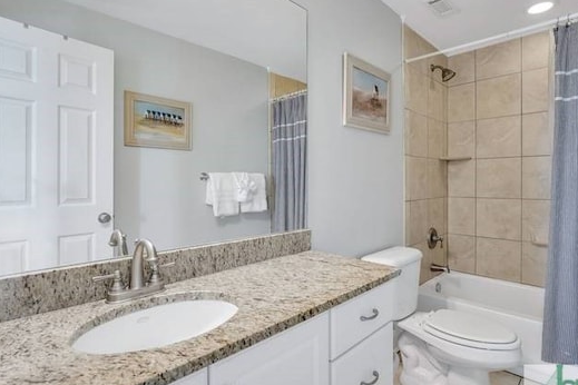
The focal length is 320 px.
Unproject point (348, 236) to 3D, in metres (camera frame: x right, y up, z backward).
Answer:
(0.33, -0.24, -1.74)

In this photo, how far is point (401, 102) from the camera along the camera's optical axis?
2.16 metres

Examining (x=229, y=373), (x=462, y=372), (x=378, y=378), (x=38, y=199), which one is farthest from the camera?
(x=462, y=372)

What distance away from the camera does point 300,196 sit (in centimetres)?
150

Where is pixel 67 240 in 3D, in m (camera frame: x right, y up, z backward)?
(-0.61, -0.13, -0.92)

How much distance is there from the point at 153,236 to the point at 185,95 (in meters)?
0.50

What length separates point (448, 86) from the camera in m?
2.72

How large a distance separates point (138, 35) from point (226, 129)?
414mm

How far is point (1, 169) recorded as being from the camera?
32.5 inches

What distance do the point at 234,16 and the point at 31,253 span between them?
1.07 m

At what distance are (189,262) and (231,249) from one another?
0.17m

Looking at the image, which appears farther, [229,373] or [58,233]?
[58,233]

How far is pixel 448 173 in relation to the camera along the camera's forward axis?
2751mm

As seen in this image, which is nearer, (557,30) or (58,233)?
(58,233)

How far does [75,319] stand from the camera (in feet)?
2.62

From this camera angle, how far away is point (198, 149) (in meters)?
1.18

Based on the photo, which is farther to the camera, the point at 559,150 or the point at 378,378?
the point at 559,150

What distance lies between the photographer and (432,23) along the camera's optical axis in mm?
2174

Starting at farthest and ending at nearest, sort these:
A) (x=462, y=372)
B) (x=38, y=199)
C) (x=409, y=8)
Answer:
(x=409, y=8), (x=462, y=372), (x=38, y=199)

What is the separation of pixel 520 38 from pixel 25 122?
3055 millimetres

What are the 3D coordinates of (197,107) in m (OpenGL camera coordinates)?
(-0.33, 0.31, -1.17)

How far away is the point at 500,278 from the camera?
7.99ft

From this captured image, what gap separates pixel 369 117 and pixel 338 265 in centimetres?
99
